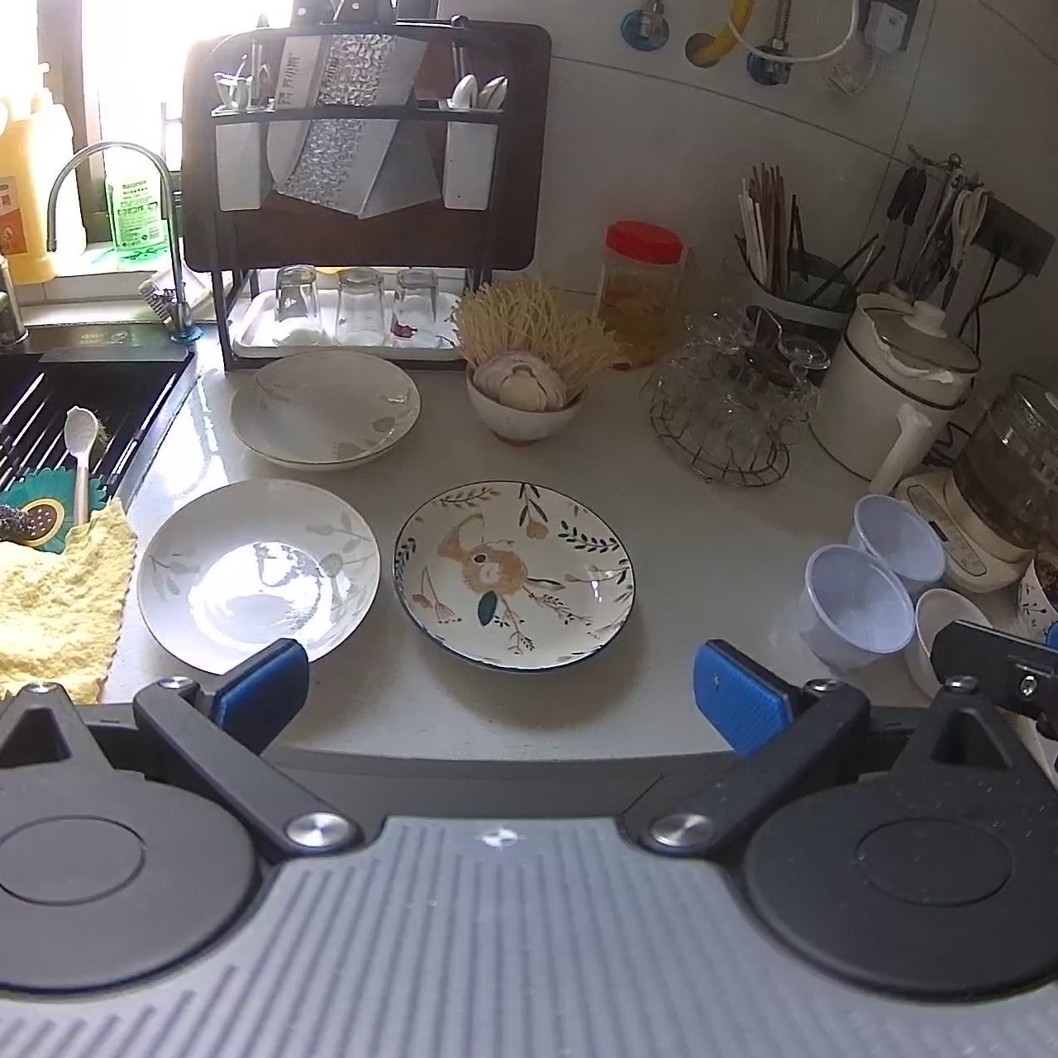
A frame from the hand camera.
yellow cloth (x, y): column 9, row 604
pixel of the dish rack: column 356, row 232
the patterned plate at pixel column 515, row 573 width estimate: 18.7 centimetres
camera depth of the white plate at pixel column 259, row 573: 46.1 centimetres
